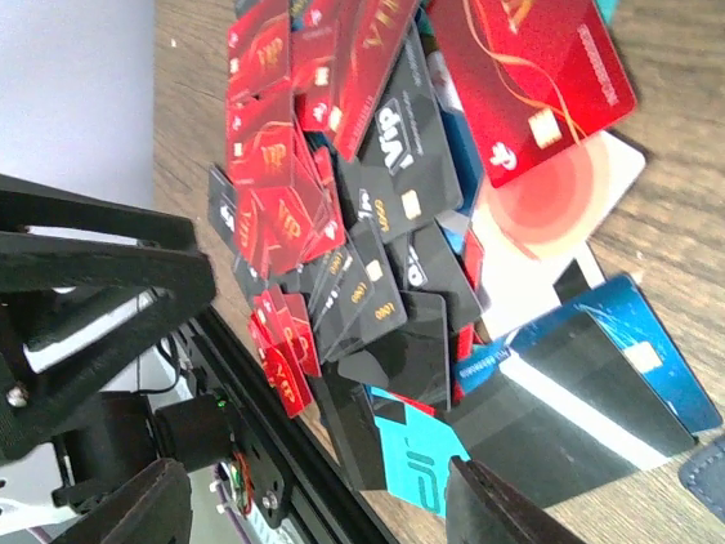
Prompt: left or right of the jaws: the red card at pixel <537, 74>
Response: From what I can see, right.

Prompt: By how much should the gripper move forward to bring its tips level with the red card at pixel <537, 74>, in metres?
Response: 0.123 metres or so.

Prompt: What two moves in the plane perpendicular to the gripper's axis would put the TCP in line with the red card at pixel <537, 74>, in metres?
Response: It's 0.077 metres right and 0.071 metres up.

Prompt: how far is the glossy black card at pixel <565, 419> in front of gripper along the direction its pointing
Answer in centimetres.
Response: It's 8.2 centimetres.

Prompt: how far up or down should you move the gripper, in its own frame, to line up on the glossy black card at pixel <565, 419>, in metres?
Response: You'd move 0.047 metres down.

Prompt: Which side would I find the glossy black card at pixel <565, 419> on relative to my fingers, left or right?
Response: Going by the photo, right.

